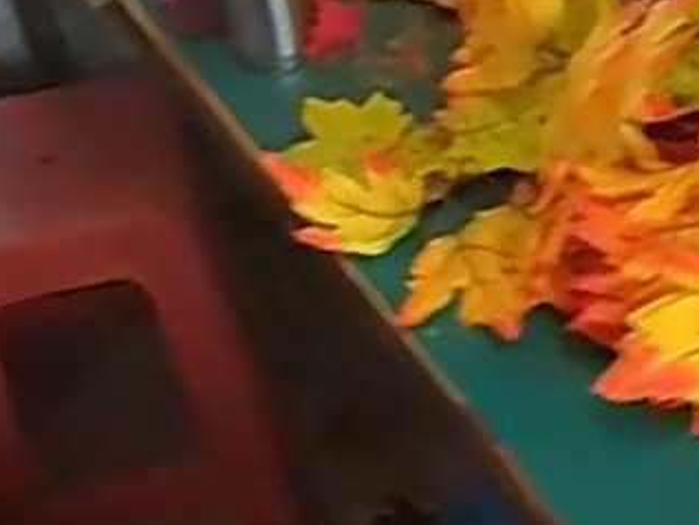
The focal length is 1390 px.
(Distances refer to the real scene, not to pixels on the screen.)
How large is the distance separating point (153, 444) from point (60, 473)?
0.386 ft

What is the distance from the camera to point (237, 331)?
57.77 inches

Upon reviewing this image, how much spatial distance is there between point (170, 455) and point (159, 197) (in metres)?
0.398

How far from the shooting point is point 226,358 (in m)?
1.502

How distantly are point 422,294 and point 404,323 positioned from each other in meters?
0.020

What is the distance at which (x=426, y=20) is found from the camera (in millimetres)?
1028

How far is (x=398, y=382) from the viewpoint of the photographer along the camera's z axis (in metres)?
1.490

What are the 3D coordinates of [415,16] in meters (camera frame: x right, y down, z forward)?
(0.049, -0.183, 1.038)

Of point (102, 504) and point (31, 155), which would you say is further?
point (102, 504)

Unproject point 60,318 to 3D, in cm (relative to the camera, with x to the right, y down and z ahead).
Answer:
(-36.3, 7.1, 176.8)

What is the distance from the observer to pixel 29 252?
132.2 cm

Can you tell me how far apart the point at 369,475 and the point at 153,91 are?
0.489m

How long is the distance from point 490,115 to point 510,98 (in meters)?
0.017

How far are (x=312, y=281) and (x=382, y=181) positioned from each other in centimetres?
55.2

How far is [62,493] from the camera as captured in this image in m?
1.633

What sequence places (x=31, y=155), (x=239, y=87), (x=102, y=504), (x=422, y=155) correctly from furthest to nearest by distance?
(x=102, y=504), (x=31, y=155), (x=239, y=87), (x=422, y=155)

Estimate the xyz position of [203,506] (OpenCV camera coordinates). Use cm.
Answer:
(-16.9, 28.4, 162.4)

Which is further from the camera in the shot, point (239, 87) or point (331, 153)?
point (239, 87)

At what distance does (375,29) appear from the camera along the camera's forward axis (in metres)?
1.023

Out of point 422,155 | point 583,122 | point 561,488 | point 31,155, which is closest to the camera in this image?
point 561,488

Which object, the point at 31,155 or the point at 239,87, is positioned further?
the point at 31,155

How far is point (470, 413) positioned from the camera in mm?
706

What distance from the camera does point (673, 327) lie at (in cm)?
67.3
